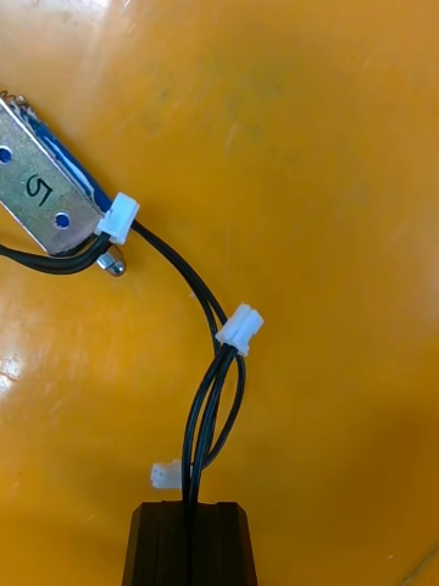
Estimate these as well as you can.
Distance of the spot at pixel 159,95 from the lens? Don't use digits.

ten centimetres

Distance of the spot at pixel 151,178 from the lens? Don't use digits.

ten centimetres

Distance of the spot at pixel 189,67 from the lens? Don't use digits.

ten centimetres

